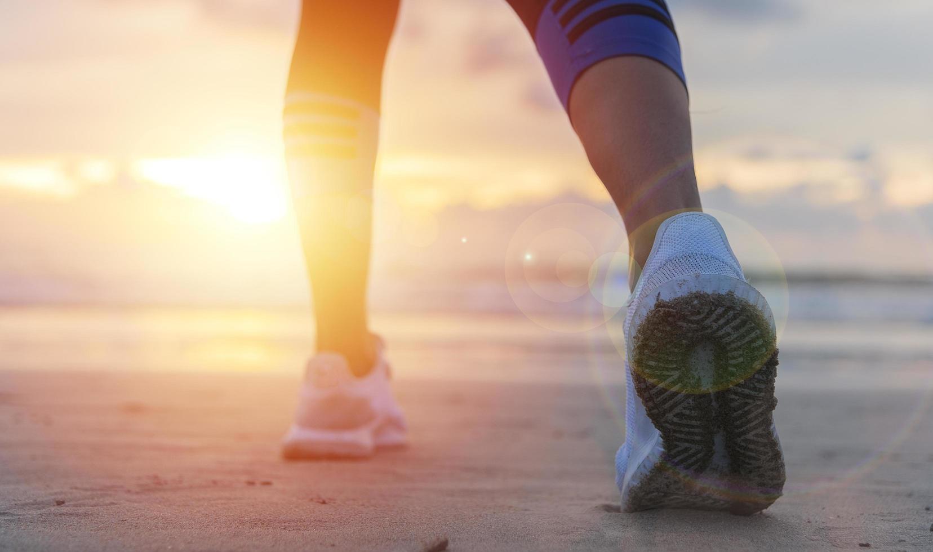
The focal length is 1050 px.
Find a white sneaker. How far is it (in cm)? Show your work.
Location: (697, 381)
Edge pixels: (691, 213), (702, 506)
Size in pixels = √((702 − 691)² + (506 − 213)²) = 293 px
Actual size ≈ 18.5 cm
Distance = focal length × actual size ÷ size in pixels = 1050 × 18.5 ÷ 293 = 66.3 cm
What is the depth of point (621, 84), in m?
0.736
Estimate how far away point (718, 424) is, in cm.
66.9
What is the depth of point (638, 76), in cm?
73.7
